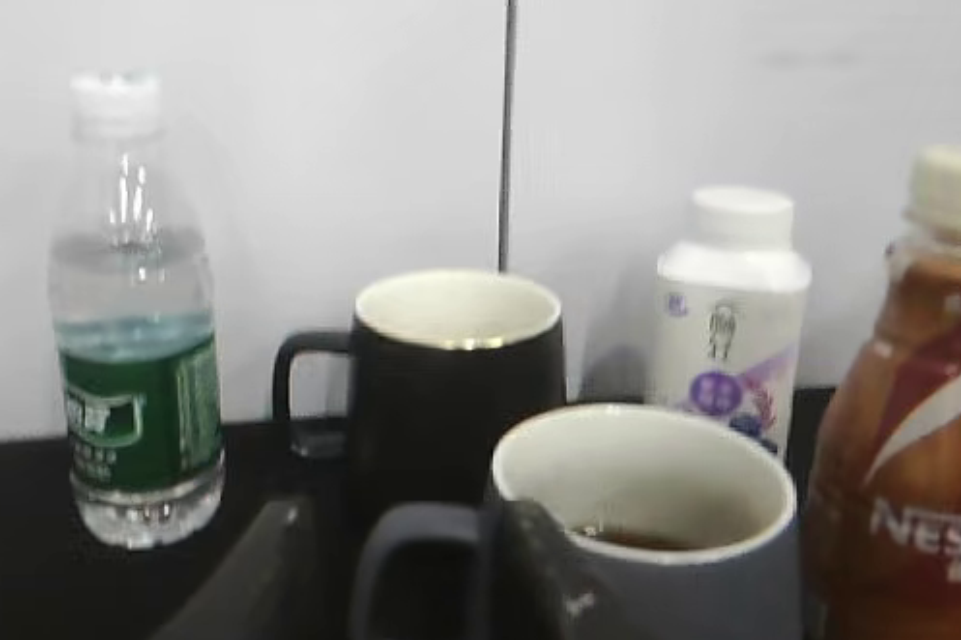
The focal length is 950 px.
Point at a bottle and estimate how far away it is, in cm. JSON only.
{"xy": [128, 263], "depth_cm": 34.2}
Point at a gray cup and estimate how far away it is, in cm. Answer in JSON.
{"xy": [631, 472], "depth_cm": 28.8}
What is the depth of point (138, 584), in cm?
34.5
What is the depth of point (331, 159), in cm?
43.4
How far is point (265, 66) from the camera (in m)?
0.416
